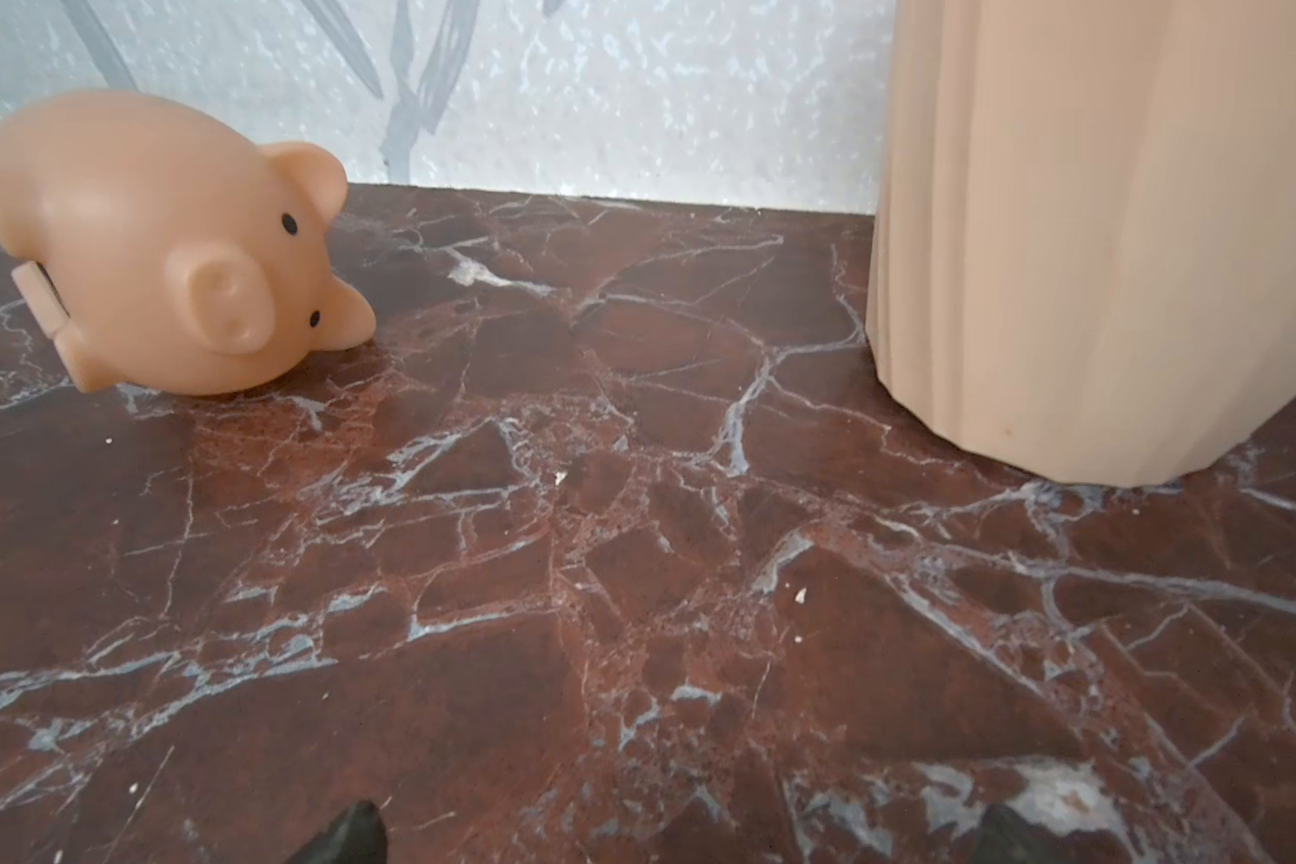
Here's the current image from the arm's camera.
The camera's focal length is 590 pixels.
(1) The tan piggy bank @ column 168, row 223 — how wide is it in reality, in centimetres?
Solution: Approximately 13.8 centimetres
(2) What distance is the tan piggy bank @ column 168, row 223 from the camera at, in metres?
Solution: Approximately 0.204 metres
